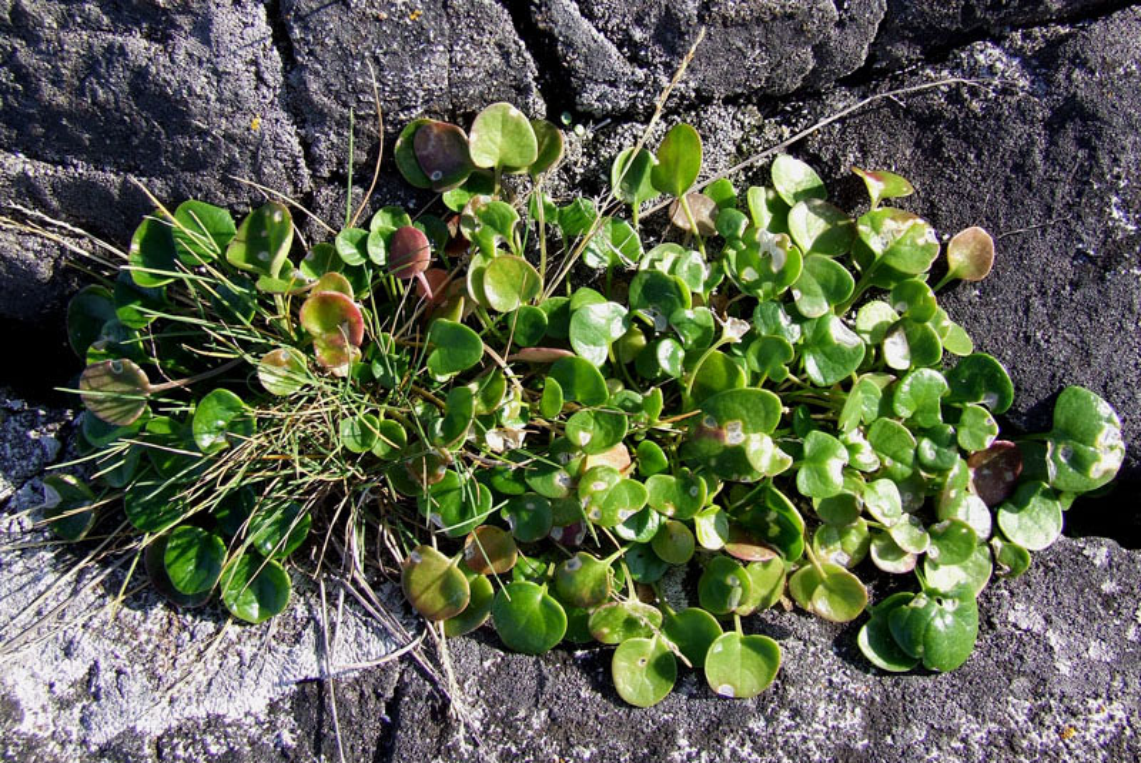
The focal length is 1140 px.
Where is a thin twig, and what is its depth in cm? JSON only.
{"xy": [827, 123], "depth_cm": 25.5}
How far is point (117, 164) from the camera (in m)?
0.24
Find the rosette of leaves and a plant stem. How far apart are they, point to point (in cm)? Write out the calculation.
Rosette of leaves: at (579, 412), depth ≈ 22.8 cm
Plant stem: at (193, 378), depth ≈ 23.5 cm
Gap across the image ≈ 8.0 cm
Depth gap = 23.5 - 22.8 = 0.7 cm
Straight-line distance = √(gap across the image² + depth gap²) = √(8.0² + 0.7²) = 8.0 cm
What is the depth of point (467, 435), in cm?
22.9
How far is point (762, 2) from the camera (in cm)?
23.9
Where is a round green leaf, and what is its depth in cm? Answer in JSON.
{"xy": [936, 629], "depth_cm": 22.9}
